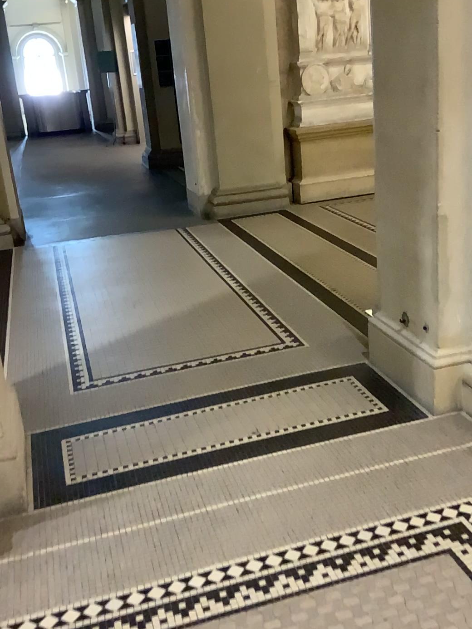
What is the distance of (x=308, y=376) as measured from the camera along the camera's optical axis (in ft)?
11.6

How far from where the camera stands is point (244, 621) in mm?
2061

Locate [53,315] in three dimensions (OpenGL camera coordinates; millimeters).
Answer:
(-1157, -6, -4633)

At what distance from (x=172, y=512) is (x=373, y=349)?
139 centimetres

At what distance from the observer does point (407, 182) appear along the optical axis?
2.91 m

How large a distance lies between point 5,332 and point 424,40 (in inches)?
118

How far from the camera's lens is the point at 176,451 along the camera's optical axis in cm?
297

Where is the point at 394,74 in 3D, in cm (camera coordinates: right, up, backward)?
(64, 97, -288)

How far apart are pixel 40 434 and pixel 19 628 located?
1193mm

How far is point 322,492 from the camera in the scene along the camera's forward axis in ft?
8.53

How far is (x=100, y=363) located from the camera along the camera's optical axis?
3.89 meters

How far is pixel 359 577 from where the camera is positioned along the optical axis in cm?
218

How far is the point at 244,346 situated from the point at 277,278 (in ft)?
3.58

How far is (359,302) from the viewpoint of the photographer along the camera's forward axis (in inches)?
177

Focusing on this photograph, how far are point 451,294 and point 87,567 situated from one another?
1721 mm

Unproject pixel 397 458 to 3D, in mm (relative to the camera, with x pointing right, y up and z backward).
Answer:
(610, -543, -2756)

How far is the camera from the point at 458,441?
282 cm

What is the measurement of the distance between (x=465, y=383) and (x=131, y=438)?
4.61 feet
